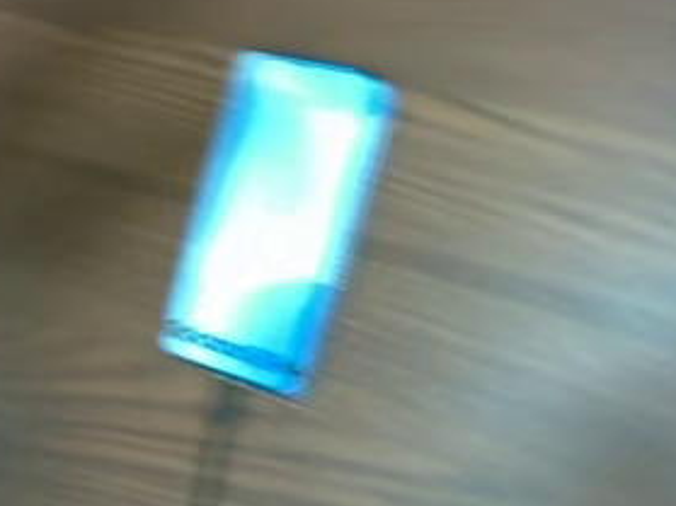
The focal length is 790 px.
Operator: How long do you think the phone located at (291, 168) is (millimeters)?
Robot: 156 mm
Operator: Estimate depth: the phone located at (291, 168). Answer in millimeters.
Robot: 376 mm
